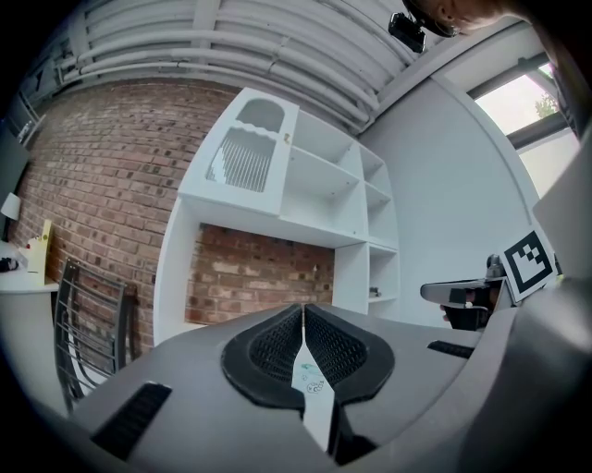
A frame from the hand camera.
Relative to the camera, is the point at (326, 150) farther off than the point at (343, 234)? Answer yes or no. Yes
Give the 3D distance separating the point at (326, 150) and the point at (382, 216). Tell me briefly. 55.9 centimeters or so.
Does the camera see the point at (271, 282) from a shorter distance than the point at (382, 216)? Answer yes or no. Yes
Of the point at (255, 195) and the point at (338, 201), which one is farther from the camera? Tell me briefly. The point at (338, 201) lies farther out.
Give me the range from the camera to the point at (242, 210). Tell me briefly. It's roughly 38.4 centimeters from the lens.
